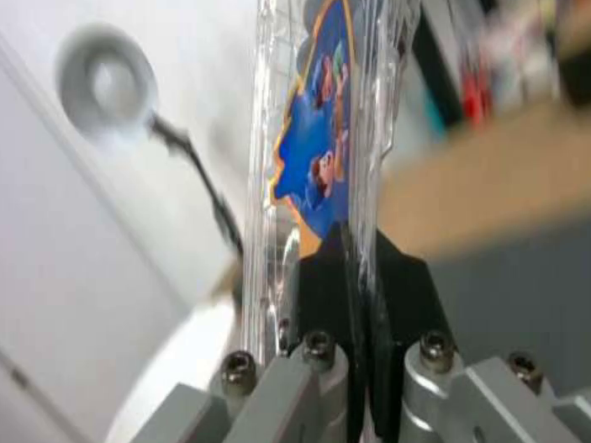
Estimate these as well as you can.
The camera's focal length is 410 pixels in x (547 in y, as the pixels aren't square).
Question: Depth of the point at column 305, row 371 from the viewer? Round it.
Answer: Relative to the camera, the point at column 305, row 371 sits at a depth of 8 centimeters.

Question: quick check: the point at column 572, row 329 or the point at column 124, row 319 closer to cam?
Answer: Of the point at column 124, row 319 and the point at column 572, row 329, the one nearer the lens is the point at column 572, row 329.

Question: How far is the point at column 565, row 282 from me, looking through this camera? Round it.
Answer: The point at column 565, row 282 has a depth from the camera of 30 centimeters.

Question: I need the actual distance from the point at column 565, row 282 to the point at column 572, row 329, not the on-screen one. Round it.
Answer: The point at column 565, row 282 and the point at column 572, row 329 are 4 centimeters apart.

Question: How far do you reckon the point at column 461, row 291 is from the point at column 305, row 371? Round it.
Answer: The vector from the point at column 461, row 291 to the point at column 305, row 371 has a length of 34 centimeters.

